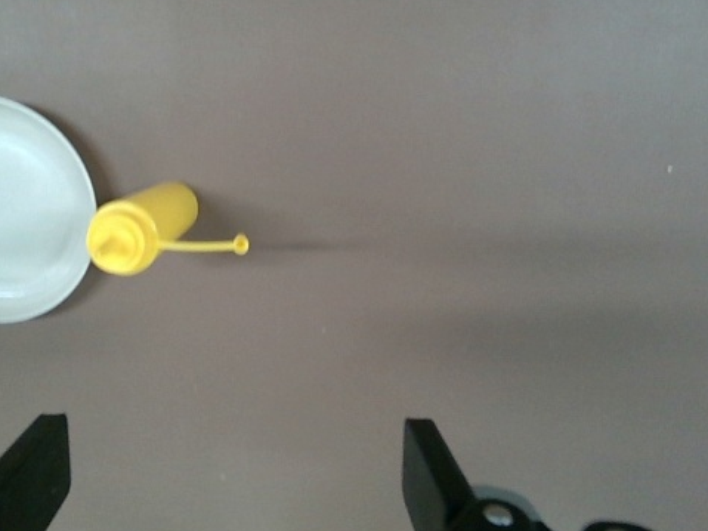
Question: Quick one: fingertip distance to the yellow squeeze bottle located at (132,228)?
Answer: roughly 22.7 cm

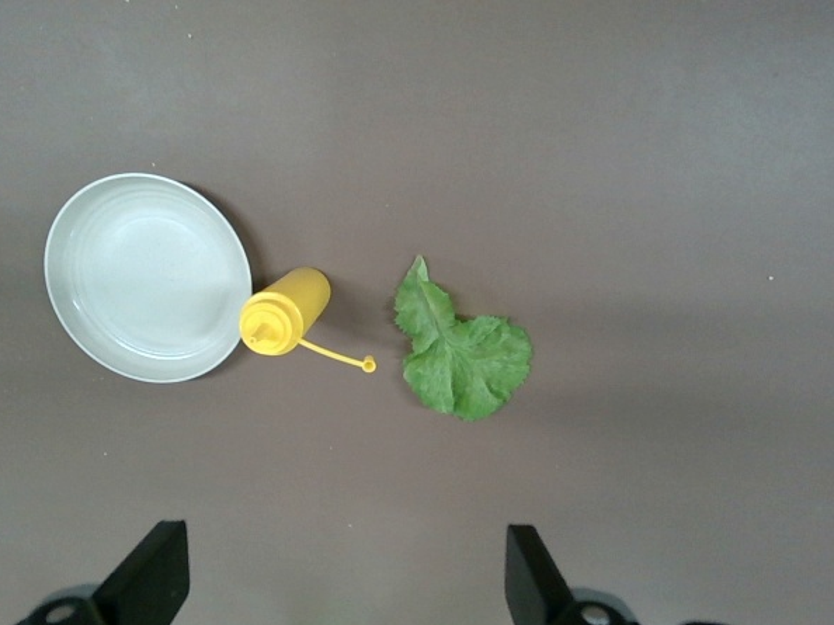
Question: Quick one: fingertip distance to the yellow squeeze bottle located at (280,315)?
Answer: roughly 24.1 cm

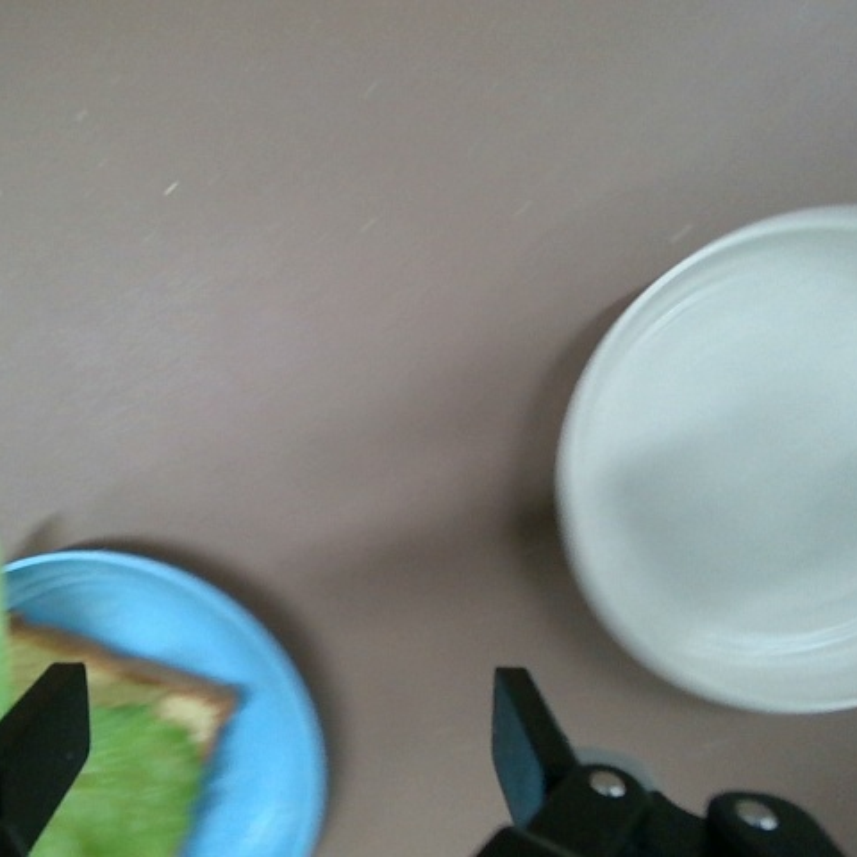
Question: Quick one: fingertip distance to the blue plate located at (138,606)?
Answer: roughly 16.2 cm

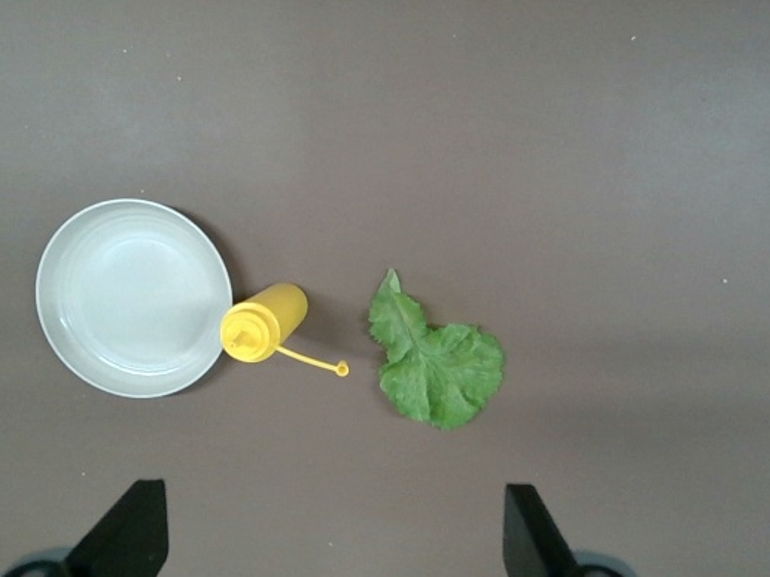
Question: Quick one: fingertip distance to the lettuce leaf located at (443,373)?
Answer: roughly 41.7 cm

